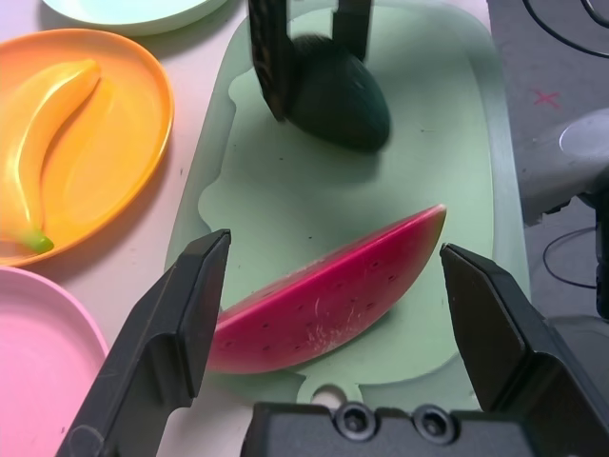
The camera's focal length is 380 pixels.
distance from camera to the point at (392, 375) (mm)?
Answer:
Roughly 193 mm.
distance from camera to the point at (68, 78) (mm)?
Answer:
Roughly 280 mm.
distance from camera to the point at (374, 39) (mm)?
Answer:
Roughly 298 mm.
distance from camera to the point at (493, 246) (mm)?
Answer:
Roughly 218 mm.
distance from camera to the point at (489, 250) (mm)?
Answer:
Roughly 217 mm.
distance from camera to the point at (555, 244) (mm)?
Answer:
Roughly 972 mm.
